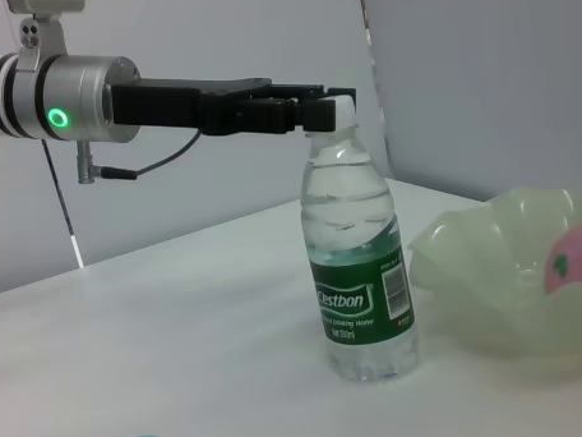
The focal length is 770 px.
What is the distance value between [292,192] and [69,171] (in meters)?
0.269

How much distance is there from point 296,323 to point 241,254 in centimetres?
20.5

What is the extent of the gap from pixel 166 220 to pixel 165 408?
1.394 ft

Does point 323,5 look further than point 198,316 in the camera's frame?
Yes

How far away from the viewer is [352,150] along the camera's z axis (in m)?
0.456

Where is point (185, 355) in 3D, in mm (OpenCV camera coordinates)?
(-79, 104, 586)

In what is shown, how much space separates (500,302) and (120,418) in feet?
0.901

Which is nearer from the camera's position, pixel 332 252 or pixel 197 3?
pixel 332 252

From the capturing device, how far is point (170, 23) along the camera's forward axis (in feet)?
2.840

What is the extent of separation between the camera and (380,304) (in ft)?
1.539

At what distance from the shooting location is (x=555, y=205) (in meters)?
0.590

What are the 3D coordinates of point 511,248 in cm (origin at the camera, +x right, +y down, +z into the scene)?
(16.9, 2.3, 59.3)

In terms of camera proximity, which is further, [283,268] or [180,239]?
[180,239]

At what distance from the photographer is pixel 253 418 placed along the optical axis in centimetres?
47.8

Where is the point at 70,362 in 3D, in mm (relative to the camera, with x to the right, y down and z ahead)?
(-174, 113, 618)

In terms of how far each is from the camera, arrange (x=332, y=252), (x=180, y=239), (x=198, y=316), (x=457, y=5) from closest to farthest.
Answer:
(x=332, y=252), (x=198, y=316), (x=457, y=5), (x=180, y=239)

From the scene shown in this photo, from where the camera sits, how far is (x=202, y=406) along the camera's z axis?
505 mm

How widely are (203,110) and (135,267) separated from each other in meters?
0.400

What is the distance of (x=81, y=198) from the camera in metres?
0.873

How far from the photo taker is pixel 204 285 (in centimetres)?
72.6

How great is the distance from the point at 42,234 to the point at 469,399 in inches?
22.41

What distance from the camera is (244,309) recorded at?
2.135ft

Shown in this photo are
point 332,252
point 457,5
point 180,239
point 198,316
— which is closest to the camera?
point 332,252
